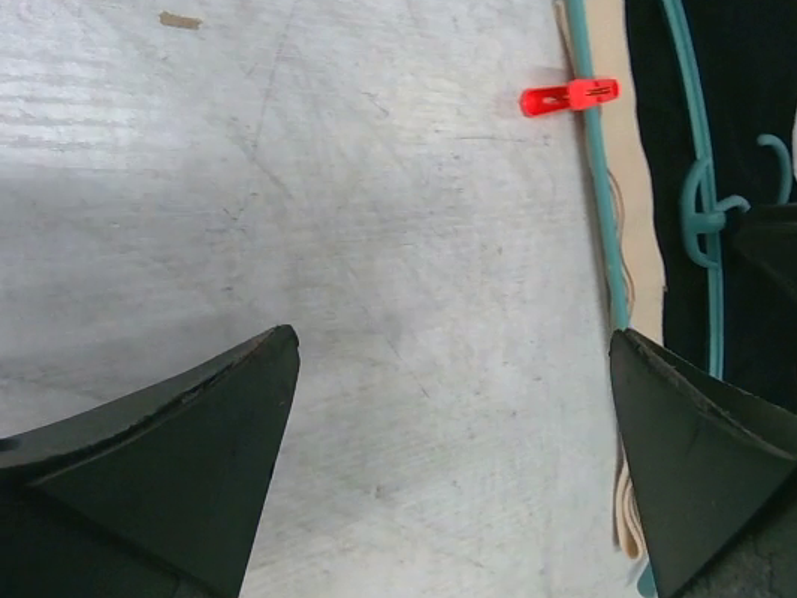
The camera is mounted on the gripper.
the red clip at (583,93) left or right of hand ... right
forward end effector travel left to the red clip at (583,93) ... 132mm
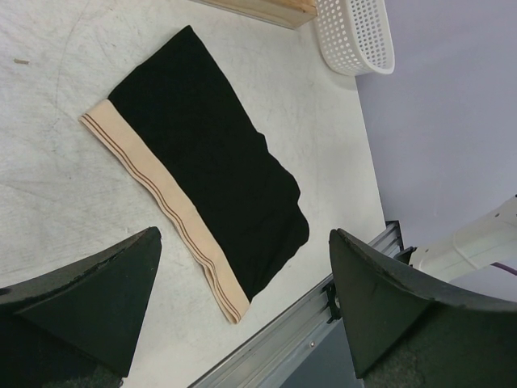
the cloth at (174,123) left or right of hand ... left
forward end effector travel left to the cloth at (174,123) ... 215mm
